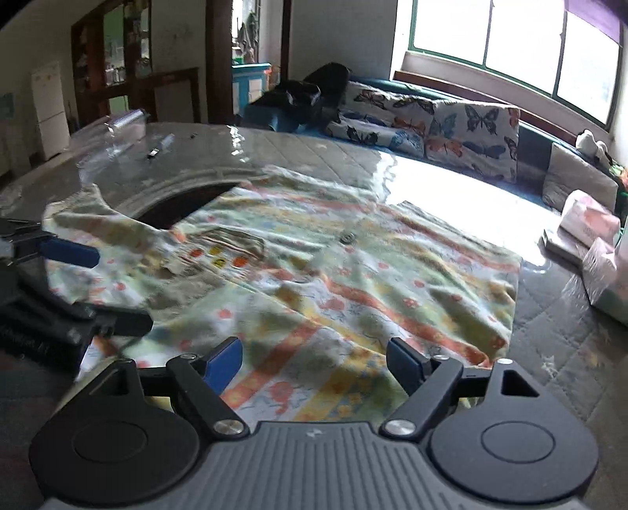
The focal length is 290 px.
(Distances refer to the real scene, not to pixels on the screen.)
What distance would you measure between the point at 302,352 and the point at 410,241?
0.17 meters

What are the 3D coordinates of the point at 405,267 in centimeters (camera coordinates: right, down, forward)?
(8.1, -0.4, 24.7)

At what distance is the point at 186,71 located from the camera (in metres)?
2.03

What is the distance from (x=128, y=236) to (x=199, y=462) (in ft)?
0.94

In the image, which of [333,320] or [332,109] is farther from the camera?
[332,109]

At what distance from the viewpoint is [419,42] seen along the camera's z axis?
73.86 inches

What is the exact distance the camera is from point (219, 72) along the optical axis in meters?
2.15

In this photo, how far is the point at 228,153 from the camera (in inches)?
17.73

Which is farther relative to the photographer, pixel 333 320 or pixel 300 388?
pixel 333 320

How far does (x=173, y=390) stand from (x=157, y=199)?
1.075 feet

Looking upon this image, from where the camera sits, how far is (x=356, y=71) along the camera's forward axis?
1.68 meters

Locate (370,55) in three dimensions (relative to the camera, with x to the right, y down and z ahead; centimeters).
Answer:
(39.4, -148.3, 157.2)

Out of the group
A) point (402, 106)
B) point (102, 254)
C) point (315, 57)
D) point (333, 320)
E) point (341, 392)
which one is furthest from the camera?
point (315, 57)

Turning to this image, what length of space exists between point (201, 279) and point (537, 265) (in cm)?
35.9

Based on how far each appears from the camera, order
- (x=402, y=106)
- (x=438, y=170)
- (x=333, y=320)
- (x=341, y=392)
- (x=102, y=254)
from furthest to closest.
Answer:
(x=402, y=106)
(x=438, y=170)
(x=102, y=254)
(x=333, y=320)
(x=341, y=392)

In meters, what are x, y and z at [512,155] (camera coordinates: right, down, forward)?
(1.200, -0.699, 1.353)

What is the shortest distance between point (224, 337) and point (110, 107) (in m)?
4.51

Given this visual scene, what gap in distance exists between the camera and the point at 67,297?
0.19 metres

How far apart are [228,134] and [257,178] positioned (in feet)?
0.82

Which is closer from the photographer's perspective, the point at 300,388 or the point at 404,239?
the point at 300,388

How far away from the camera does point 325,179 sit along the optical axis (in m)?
0.38

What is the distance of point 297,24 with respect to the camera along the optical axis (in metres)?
1.58

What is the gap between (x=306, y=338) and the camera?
0.17 m
